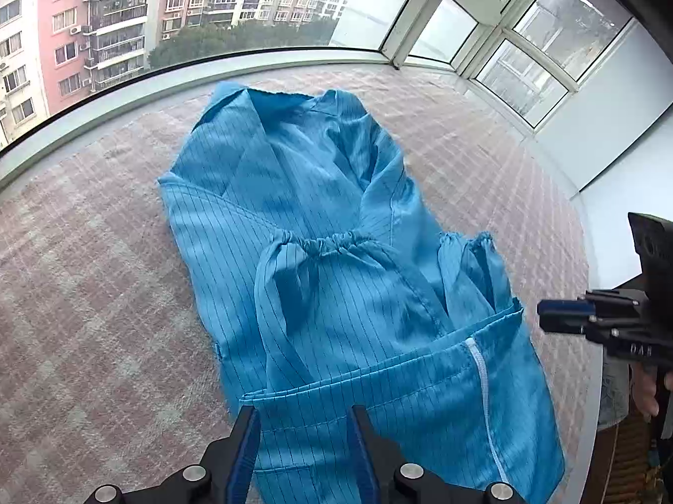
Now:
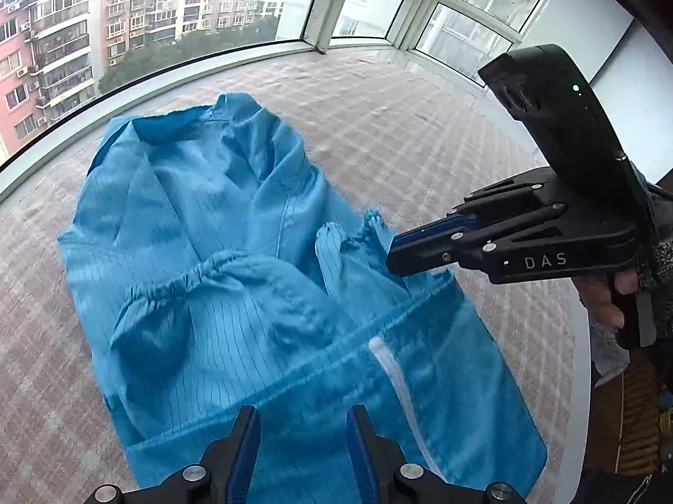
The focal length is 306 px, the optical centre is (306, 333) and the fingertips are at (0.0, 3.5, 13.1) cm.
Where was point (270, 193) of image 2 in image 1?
[379, 193]
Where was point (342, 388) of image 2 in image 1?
[452, 369]
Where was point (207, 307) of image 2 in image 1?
[336, 275]
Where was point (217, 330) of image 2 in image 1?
[345, 299]
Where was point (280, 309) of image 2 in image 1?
[407, 295]
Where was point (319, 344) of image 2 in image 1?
[430, 331]
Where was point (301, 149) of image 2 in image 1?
[401, 160]
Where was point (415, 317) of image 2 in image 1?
[493, 330]
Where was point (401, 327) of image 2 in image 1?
[484, 335]
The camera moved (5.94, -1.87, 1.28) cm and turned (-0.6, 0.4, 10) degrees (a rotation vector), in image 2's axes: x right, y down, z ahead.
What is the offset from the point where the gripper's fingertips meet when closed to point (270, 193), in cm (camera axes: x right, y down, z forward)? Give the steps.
Match in image 1: (379, 193)
Lens distortion: too large to triangulate
Depth ≈ 20.8 cm
Right of the camera ≈ -2.6 cm
Down from the camera ≈ -10.3 cm
Offset = (right, down, depth) − fingertips = (-2.6, -10.3, 20.8) − (0.0, 3.5, 13.1) = (-2.6, -13.8, 7.7) cm
If I closed now, would that point be between the fingertips? no
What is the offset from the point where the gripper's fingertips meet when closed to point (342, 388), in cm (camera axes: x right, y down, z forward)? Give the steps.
Match in image 1: (452, 369)
Lens distortion: too large to triangulate
Depth ≈ 13.3 cm
Right of the camera = (x − centre x) × depth ÷ focal length = (342 − 306) × 13.3 ÷ 306 = 1.6 cm
Down from the camera = (y − centre y) × depth ÷ focal length = (388 − 333) × 13.3 ÷ 306 = 2.4 cm
Offset = (right, down, depth) − fingertips = (1.6, 2.4, 13.3) − (0.0, 3.5, 13.1) = (1.6, -1.1, 0.2) cm
If I closed now, would that point be between the fingertips? yes
